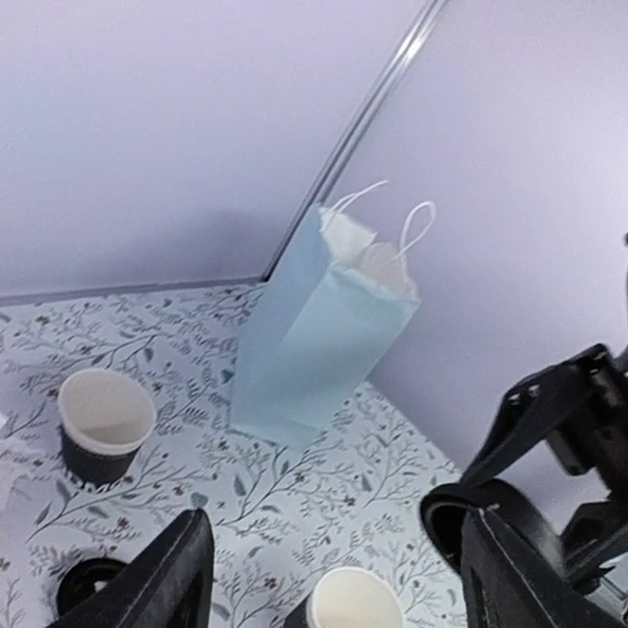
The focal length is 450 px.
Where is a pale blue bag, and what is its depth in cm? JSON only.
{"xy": [322, 327], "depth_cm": 47.9}
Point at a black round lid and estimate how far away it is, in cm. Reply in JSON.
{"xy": [521, 512], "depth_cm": 17.2}
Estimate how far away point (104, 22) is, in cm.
37.8
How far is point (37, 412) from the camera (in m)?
0.40
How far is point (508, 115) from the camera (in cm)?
69.3
